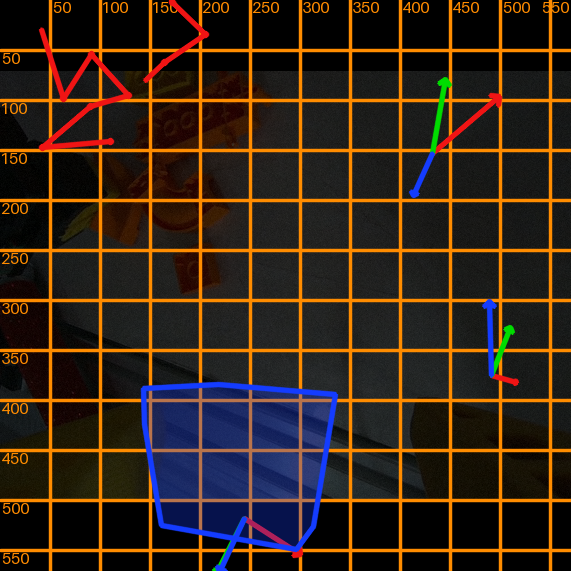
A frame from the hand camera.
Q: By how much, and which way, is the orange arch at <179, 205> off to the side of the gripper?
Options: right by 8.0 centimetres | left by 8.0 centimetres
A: left by 8.0 centimetres
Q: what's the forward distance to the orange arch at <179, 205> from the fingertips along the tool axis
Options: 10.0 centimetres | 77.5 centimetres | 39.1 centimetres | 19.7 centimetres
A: 19.7 centimetres
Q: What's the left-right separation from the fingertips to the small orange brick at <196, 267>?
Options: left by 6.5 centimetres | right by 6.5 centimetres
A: left by 6.5 centimetres
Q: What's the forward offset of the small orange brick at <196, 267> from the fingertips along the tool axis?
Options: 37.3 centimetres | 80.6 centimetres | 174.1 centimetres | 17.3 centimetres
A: 17.3 centimetres
